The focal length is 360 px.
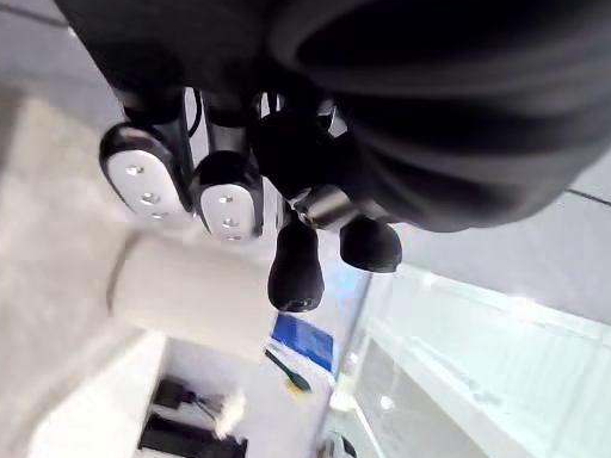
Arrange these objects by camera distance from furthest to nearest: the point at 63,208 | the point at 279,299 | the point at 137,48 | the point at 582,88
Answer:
1. the point at 63,208
2. the point at 279,299
3. the point at 137,48
4. the point at 582,88

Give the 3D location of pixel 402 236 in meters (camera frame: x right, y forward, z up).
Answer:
(0.164, 0.619, -0.015)

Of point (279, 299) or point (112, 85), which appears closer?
point (112, 85)

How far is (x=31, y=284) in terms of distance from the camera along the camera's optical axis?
5.94 inches

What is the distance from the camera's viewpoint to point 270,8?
0.054 m

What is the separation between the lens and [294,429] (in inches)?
23.89

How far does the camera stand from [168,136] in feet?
0.300

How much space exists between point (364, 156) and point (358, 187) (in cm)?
1.4

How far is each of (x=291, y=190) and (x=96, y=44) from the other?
2.12 inches

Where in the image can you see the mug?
(189, 301)

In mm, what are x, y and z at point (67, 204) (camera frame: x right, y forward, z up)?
(-117, 172, 12)

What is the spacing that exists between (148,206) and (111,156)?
22 millimetres

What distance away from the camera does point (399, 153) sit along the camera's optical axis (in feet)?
0.191

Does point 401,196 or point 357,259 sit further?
point 357,259

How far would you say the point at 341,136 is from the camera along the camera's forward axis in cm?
8.8

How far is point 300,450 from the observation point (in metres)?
0.608

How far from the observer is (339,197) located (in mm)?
91
